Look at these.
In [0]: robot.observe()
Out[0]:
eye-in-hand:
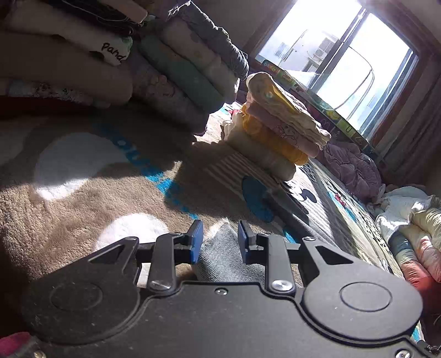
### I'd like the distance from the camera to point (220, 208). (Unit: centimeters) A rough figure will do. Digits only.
27

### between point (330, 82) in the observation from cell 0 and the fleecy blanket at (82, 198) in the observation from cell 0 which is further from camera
point (330, 82) in the observation from cell 0

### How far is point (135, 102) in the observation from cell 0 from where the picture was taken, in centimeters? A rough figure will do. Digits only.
33

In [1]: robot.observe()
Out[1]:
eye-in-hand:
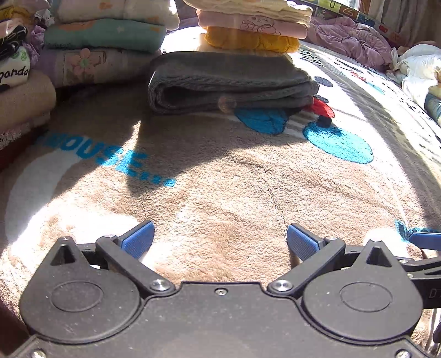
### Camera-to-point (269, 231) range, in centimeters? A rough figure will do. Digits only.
15

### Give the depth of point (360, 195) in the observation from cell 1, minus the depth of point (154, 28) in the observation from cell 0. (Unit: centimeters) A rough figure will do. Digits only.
-9

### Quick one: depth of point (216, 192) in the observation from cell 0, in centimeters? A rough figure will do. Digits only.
30

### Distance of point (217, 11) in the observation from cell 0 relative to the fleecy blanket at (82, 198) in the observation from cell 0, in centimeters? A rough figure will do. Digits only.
225

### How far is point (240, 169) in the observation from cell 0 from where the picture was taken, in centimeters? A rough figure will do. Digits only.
42

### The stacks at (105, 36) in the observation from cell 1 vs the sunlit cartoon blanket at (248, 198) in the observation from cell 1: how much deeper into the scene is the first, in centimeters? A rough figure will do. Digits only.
5

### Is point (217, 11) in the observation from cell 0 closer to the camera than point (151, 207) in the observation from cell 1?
no

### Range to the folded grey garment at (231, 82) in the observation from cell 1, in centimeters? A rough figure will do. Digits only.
24

